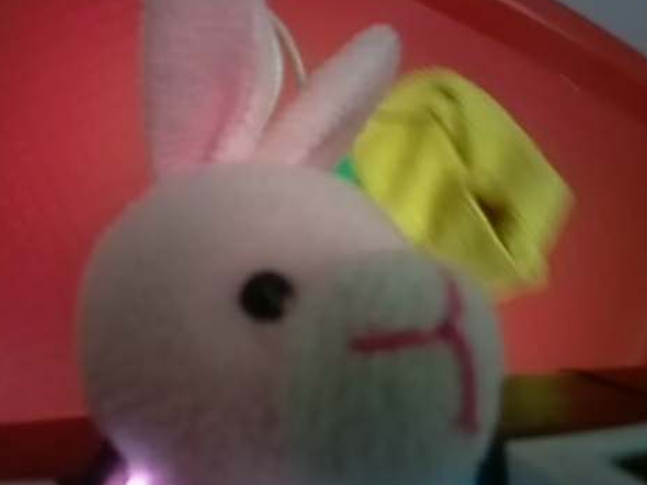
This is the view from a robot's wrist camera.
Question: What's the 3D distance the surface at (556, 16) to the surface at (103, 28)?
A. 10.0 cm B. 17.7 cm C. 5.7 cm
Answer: B

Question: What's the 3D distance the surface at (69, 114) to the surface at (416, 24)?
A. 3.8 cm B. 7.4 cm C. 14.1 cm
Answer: C

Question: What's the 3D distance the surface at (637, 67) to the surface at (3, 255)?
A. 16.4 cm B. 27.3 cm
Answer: B

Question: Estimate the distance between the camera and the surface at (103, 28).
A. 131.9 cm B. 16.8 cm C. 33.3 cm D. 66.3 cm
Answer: B

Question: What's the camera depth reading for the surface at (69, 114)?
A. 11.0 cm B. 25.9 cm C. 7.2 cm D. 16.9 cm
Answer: D

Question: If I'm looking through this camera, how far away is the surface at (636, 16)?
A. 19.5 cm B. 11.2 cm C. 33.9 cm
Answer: A

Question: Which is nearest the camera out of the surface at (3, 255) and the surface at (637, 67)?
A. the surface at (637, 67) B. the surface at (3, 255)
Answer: B

